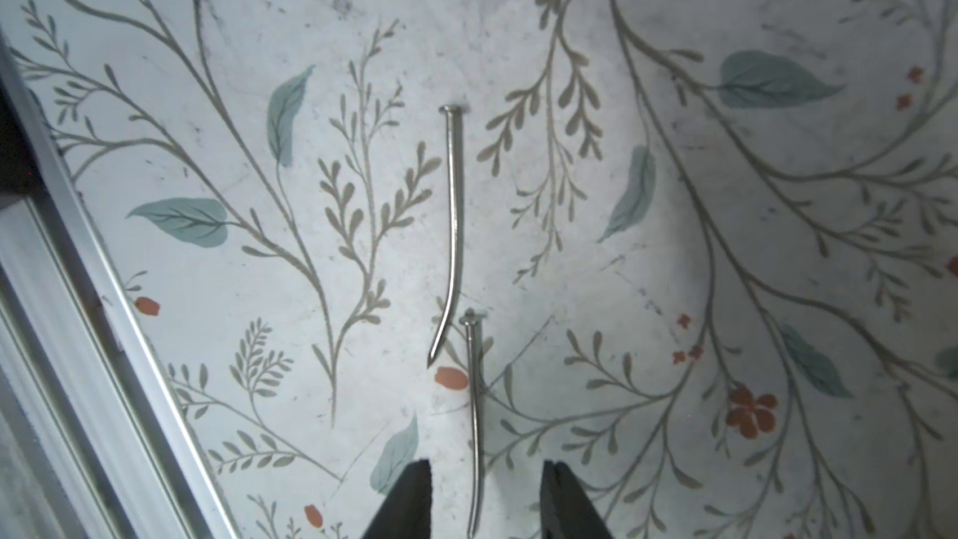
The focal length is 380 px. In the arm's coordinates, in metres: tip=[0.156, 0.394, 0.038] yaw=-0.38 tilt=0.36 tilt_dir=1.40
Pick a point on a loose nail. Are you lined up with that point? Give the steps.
Loose nail: at (476, 432)
Where the gripper would land: (499, 424)
Error right in the picture ~ -0.007 m
Error up in the picture ~ -0.002 m
Picture right, in the arm's axes = (cos(yaw), sin(yaw)) = (cos(-0.38), sin(-0.38)) = (0.929, -0.371)
Picture up, in the arm's axes = (-sin(yaw), cos(yaw)) = (0.371, 0.929)
Move = error right * picture right + error up * picture up = -0.007 * (0.929, -0.371) + (-0.002) * (0.371, 0.929) = (-0.007, 0.001) m
Goal = tip + move = (0.156, 0.394) + (-0.007, 0.001) = (0.149, 0.395) m
Distance to move = sqrt((-0.007)**2 + 0.001**2) = 0.007 m
Lined up (within 0.02 m)? 0.007 < 0.02, so yes
